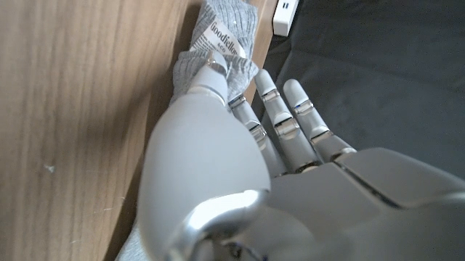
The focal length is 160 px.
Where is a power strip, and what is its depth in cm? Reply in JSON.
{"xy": [285, 13], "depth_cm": 44.6}
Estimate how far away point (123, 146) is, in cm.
14.4
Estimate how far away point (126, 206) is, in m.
0.170
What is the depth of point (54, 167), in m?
0.103
